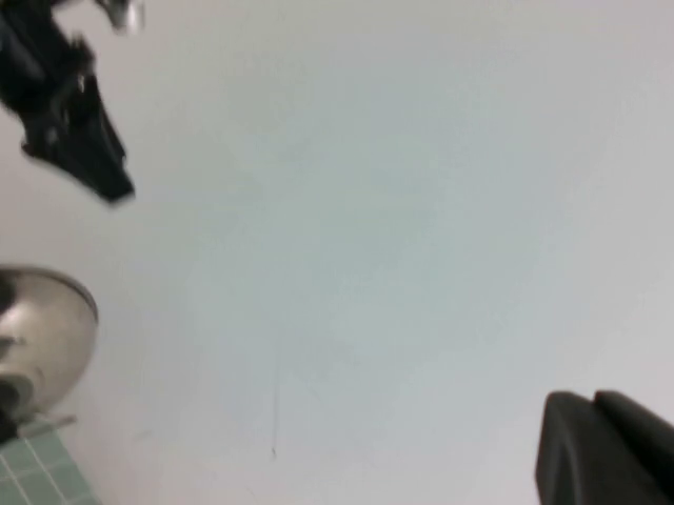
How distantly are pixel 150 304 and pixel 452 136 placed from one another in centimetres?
36.5

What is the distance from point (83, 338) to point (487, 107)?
370 millimetres

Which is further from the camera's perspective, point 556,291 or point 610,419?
point 556,291

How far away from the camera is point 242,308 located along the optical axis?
0.651m

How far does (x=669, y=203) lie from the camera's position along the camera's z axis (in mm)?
468

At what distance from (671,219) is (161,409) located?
1.672 ft

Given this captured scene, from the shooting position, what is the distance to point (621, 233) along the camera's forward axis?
1.588 feet

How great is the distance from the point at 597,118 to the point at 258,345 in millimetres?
371

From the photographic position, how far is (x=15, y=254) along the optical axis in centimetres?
73.3

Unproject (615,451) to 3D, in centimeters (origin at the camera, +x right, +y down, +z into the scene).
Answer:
(4.0, 2.7, 9.3)

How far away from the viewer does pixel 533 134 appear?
497mm

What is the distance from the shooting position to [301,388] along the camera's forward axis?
24.64 inches

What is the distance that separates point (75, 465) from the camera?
2.281ft

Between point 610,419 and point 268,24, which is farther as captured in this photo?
point 268,24

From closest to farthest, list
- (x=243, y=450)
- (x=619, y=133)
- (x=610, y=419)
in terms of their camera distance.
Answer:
(x=610, y=419) < (x=619, y=133) < (x=243, y=450)

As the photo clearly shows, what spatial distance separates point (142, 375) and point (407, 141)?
374 millimetres

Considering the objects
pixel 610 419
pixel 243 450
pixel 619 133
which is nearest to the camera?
pixel 610 419

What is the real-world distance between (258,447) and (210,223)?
0.764ft

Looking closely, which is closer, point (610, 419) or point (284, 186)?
point (610, 419)

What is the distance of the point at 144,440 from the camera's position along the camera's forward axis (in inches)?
26.82

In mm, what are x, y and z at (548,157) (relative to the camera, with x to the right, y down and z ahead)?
(164, -84, 496)

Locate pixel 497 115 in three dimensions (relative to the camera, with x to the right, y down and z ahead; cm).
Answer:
(12.8, -12.0, 50.6)

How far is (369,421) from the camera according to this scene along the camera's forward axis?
1.976ft
